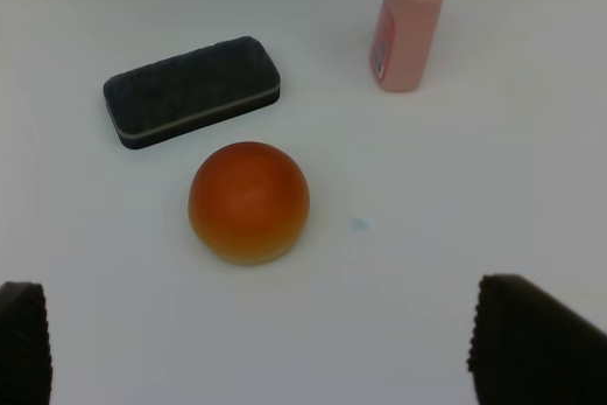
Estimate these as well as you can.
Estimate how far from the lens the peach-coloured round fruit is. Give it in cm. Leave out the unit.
37.7
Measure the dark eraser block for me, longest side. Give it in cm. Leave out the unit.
11.3
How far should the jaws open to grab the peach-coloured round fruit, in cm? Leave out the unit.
6.8
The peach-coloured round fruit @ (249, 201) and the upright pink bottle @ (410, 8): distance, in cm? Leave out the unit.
15.1
